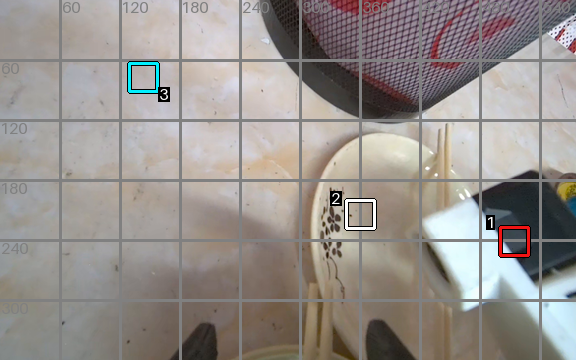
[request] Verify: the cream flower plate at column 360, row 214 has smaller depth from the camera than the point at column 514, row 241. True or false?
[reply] False
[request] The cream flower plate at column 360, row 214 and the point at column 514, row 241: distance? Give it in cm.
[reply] 9.2
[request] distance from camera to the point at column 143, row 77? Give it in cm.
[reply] 16.1
